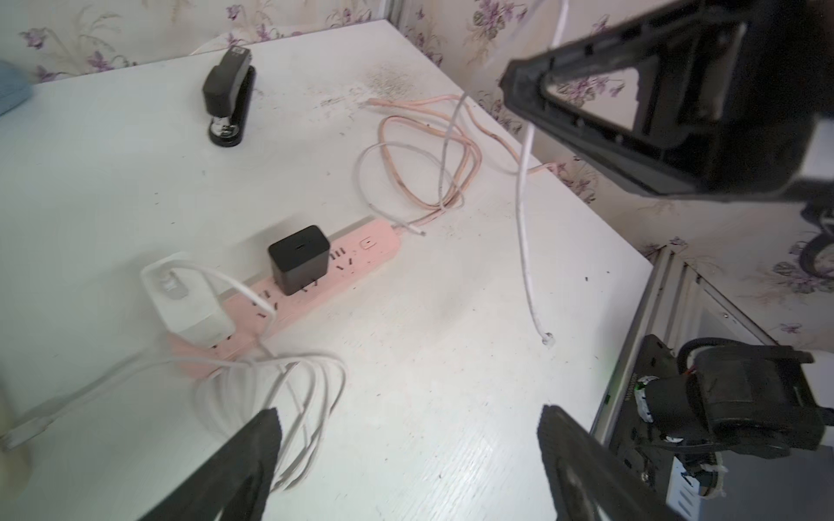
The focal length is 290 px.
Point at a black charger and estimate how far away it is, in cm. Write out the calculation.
Pixel: (298, 259)
Edges: (273, 273), (330, 245)
Size in pixels = sqrt((330 - 273)**2 + (273 - 245)**2) = 64 px
Actual size ~ 5.1 cm
Depth = focal length * actual size / size in pixels = 290 * 5.1 / 64 = 23.1 cm
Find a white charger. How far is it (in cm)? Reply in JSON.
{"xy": [190, 302], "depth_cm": 20.5}
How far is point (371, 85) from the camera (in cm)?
51.1
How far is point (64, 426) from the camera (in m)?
0.218
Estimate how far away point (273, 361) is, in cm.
26.1
